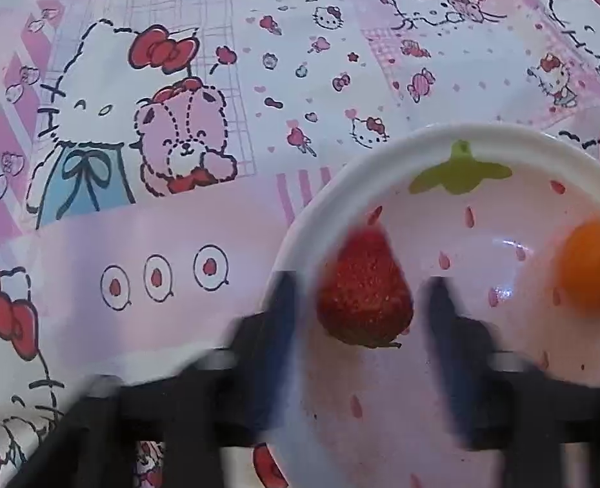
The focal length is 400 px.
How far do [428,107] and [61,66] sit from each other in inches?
8.07

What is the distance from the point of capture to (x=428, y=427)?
0.478 ft

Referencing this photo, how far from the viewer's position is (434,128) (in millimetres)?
158

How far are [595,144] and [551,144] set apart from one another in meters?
0.037

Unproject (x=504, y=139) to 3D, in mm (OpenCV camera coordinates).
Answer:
(92, -46, 158)

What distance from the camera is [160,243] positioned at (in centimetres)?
15.6

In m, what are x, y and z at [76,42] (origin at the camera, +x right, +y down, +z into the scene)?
(-0.140, -0.112, 0.189)

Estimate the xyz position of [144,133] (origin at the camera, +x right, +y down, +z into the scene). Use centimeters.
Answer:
(-7.0, -4.6, 16.3)

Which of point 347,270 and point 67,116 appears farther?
point 67,116

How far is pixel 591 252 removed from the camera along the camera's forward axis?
0.133 metres

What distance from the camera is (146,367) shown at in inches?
5.91

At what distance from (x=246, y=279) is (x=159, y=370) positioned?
2.11 inches

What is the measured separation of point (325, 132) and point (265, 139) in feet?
0.088

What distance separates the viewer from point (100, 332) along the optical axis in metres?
0.149

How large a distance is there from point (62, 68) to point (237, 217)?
14.5 centimetres

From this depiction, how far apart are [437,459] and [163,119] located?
0.186 metres

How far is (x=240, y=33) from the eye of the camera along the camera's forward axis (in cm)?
19.1

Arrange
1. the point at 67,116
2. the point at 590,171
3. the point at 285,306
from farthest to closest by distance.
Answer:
the point at 67,116 > the point at 590,171 > the point at 285,306

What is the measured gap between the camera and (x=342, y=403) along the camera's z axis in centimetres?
14.5

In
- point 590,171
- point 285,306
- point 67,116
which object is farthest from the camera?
point 67,116

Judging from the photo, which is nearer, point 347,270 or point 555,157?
point 347,270

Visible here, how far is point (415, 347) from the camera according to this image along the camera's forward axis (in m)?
0.156
